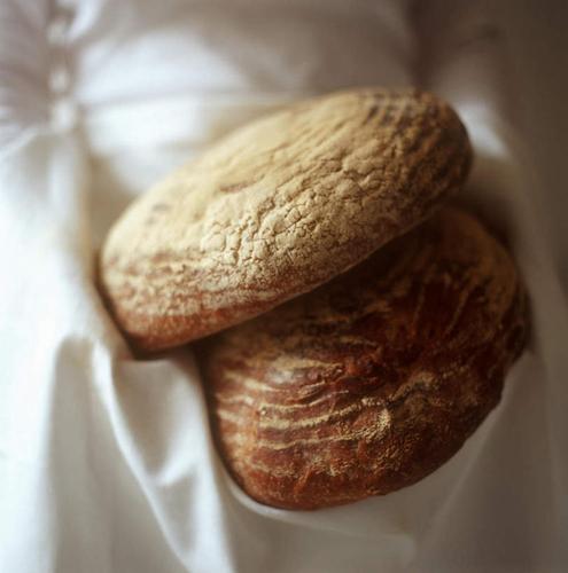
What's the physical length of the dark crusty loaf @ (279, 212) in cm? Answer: 24.0 centimeters
